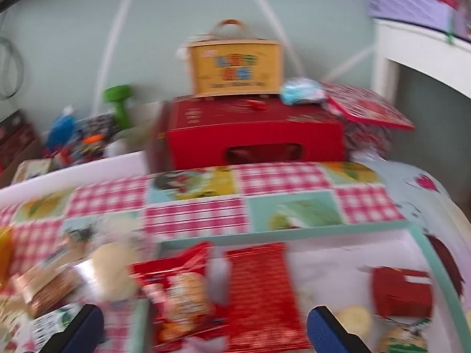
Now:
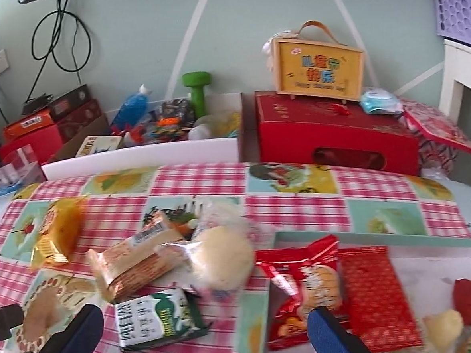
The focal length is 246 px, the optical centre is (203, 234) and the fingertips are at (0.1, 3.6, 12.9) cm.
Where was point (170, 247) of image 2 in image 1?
[70, 267]
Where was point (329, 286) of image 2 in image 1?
[195, 292]
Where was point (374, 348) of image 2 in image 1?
[247, 352]
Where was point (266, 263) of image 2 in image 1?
[141, 274]
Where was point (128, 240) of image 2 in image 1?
[40, 263]
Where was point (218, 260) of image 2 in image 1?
[106, 274]
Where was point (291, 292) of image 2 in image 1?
[158, 301]
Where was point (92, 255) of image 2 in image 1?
[16, 279]
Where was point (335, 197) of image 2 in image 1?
[234, 197]
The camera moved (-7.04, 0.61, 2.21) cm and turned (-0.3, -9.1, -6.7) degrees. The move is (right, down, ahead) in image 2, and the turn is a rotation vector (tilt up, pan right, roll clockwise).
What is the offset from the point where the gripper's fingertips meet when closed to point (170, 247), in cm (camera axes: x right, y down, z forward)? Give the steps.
Match in image 1: (70, 267)
Lens distortion: too large to triangulate
Depth by eye: about 22.0 cm
Right of the camera = (x - centre x) * depth / focal length = (170 - 203) * 22.0 / 246 = -3.0 cm
Down from the camera = (y - centre y) * depth / focal length = (247 - 234) * 22.0 / 246 = 1.2 cm
From the fingertips = (right, down, depth) - fingertips = (-3.0, 1.2, 22.0) - (0.1, 3.6, 12.9) = (-3.1, -2.4, 9.1) cm
If I closed now, would that point be between the fingertips? no
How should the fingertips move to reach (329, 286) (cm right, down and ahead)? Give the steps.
Match in image 1: (195, 292)
Lens distortion: too large to triangulate
Depth by eye: about 15.0 cm
Right of the camera: about 8.6 cm
Down from the camera: about 3.5 cm
From the fingertips = (right, down, depth) - fingertips = (8.6, 3.5, 15.0) - (0.1, 3.6, 12.9) = (8.5, -0.1, 2.1) cm
If I closed now, would that point be between the fingertips? no
